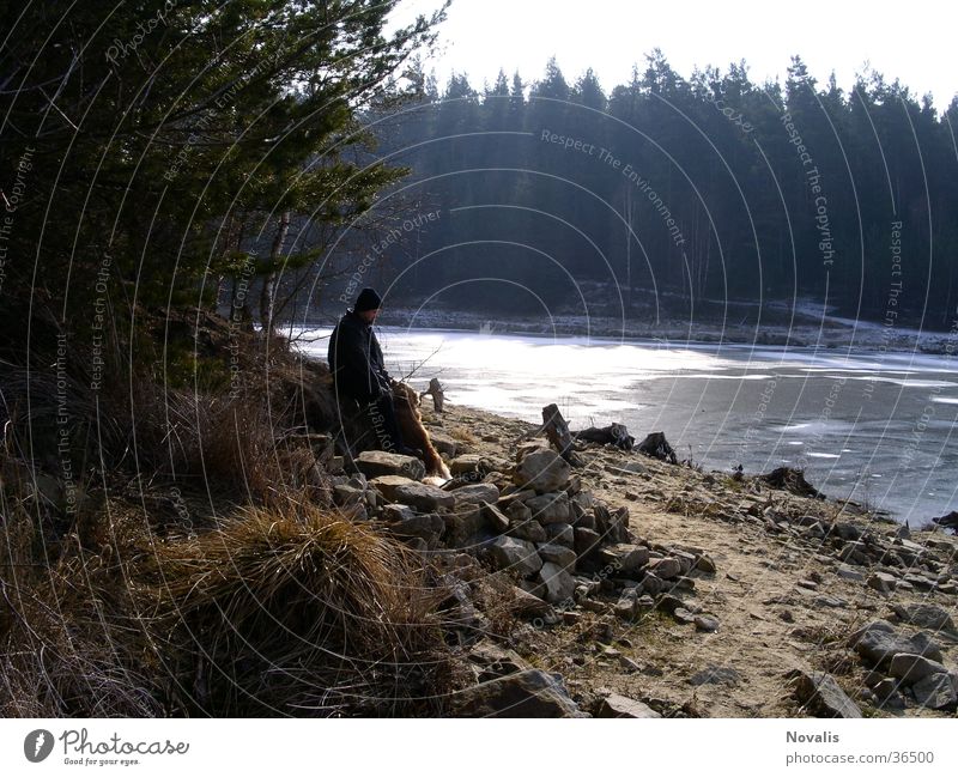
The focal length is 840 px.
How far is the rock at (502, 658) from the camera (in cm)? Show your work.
Opposite edges: (478, 679), (529, 664)
Real span ≈ 24.7 cm
Apparent span = √((529 − 478)² + (679 − 664)²) = 53 px
Depth = focal length × real span ÷ apparent span = 840 × 24.7 ÷ 53 = 391.5 cm
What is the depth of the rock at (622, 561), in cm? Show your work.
Opposite edges: (600, 558), (649, 558)
Real span ≈ 32.5 cm
Apparent span = 649 − 600 = 49 px
Depth = focal length × real span ÷ apparent span = 840 × 32.5 ÷ 49 = 557.1 cm
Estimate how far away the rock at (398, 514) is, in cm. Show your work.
Opposite edges: (382, 516), (414, 511)
Real span ≈ 19.7 cm
Apparent span = √((414 − 382)² + (516 − 511)²) = 32 px
Depth = focal length × real span ÷ apparent span = 840 × 19.7 ÷ 32 = 517.1 cm
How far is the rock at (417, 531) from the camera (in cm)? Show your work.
Opposite edges: (391, 524), (444, 533)
Real span ≈ 31.8 cm
Apparent span = √((444 − 391)² + (533 − 524)²) = 54 px
Depth = focal length × real span ÷ apparent span = 840 × 31.8 ÷ 54 = 494.7 cm
